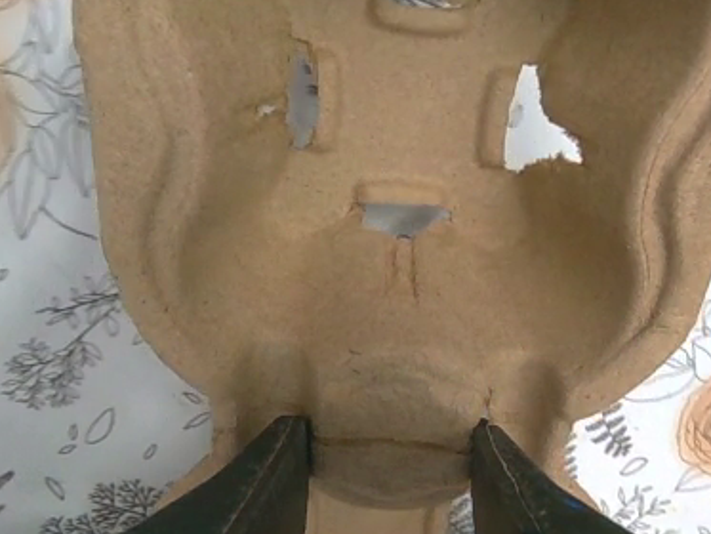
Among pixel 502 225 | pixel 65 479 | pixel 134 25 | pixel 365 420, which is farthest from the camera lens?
pixel 65 479

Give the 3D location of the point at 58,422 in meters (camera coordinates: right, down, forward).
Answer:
(-0.074, 0.039, 0.187)

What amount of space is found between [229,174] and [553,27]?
6.7 cm

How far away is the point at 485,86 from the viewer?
15.5cm

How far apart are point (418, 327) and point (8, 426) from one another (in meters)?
0.111

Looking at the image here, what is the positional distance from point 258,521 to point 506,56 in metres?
0.104

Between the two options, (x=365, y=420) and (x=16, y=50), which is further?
(x=16, y=50)

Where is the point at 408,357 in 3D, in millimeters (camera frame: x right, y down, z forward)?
(10, 16, 134)

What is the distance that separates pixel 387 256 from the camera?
6.02 inches

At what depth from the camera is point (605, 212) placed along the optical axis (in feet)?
0.429

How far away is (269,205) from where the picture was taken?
157mm

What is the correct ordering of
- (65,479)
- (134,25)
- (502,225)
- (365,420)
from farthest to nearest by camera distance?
1. (65,479)
2. (502,225)
3. (365,420)
4. (134,25)

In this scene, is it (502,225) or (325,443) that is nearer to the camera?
(325,443)

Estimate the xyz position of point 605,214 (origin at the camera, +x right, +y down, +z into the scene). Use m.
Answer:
(0.044, -0.009, 0.131)

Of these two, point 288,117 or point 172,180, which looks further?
point 288,117

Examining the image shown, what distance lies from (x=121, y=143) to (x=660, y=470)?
194mm

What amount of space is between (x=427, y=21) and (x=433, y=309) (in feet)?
0.184

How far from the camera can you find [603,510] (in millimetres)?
229

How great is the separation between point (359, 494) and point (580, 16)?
0.324 ft

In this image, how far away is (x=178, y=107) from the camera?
11.7cm

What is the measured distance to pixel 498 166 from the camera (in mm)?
160

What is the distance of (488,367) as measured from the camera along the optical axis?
13.8 cm

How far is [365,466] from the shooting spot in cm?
14.1
